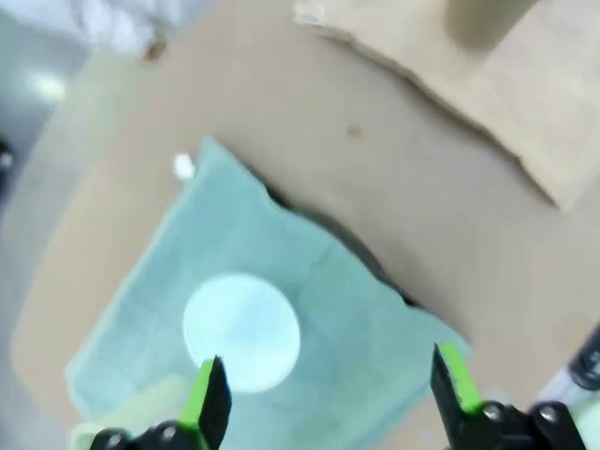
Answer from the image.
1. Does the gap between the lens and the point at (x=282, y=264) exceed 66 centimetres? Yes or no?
no
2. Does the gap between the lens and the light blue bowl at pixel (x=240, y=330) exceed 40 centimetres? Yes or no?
no
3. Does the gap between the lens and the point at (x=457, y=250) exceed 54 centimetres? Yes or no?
no
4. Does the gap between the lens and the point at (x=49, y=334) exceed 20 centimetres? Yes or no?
yes
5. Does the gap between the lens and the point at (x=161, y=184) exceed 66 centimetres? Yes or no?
no
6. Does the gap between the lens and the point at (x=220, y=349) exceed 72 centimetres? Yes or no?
no
